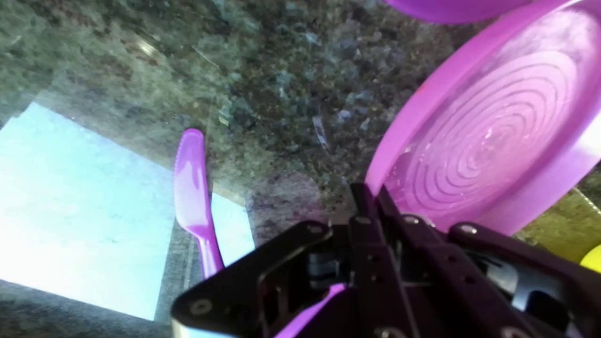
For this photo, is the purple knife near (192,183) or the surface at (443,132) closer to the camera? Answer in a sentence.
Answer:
Pretty sure it's the surface at (443,132).
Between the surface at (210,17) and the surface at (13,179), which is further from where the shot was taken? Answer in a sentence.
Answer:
That would be the surface at (13,179).
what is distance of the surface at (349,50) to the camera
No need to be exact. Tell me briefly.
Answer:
Roughly 19 centimetres from the viewpoint.
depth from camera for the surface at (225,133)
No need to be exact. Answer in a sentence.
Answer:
It's 20 centimetres away.
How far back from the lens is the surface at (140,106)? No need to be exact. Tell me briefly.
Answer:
Roughly 19 centimetres.
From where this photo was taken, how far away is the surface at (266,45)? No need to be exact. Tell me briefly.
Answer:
Maybe 18 centimetres.
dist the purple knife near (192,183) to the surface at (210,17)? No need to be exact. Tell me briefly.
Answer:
Estimated: 10 centimetres.
